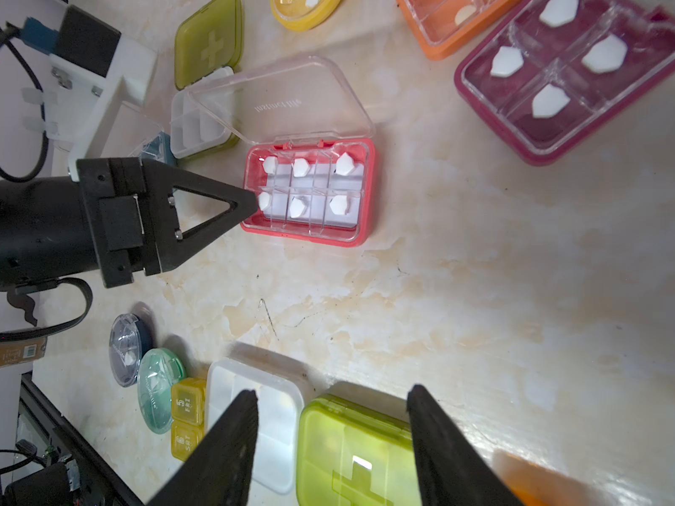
Comparing how far the spot at pixel (x=338, y=422) and the spot at pixel (x=328, y=385) are from the camera, the farther is the spot at pixel (x=328, y=385).
The depth gap between the spot at pixel (x=449, y=335) and the farther spot at pixel (x=276, y=324) is 2.6 inches.
Comparing the spot at pixel (x=617, y=409) with the spot at pixel (x=483, y=434), the object at greater depth is the spot at pixel (x=483, y=434).
As the crow flies, the spot at pixel (x=617, y=409) to the spot at pixel (x=328, y=385) is 6.1 inches.
The estimated depth of the spot at pixel (x=301, y=360) from the camera is 8.7 inches.
From the spot at pixel (x=483, y=434) to the spot at pixel (x=449, y=335) it is 2.0 inches.
